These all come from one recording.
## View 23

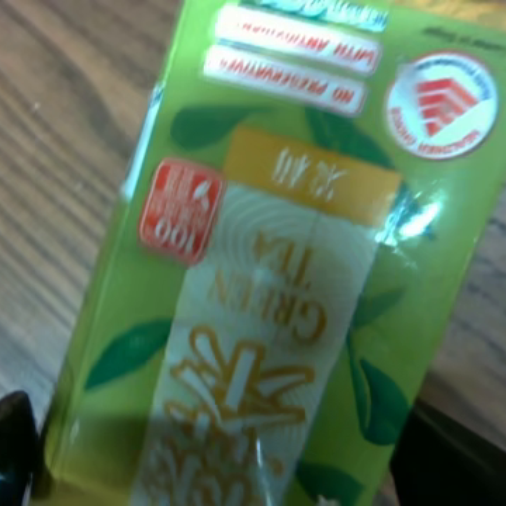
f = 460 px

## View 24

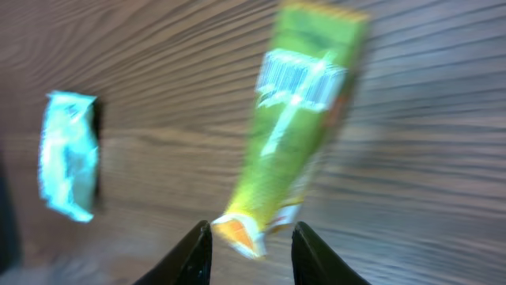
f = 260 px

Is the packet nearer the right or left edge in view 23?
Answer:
Right
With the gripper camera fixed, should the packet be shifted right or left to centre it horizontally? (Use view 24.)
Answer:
Right
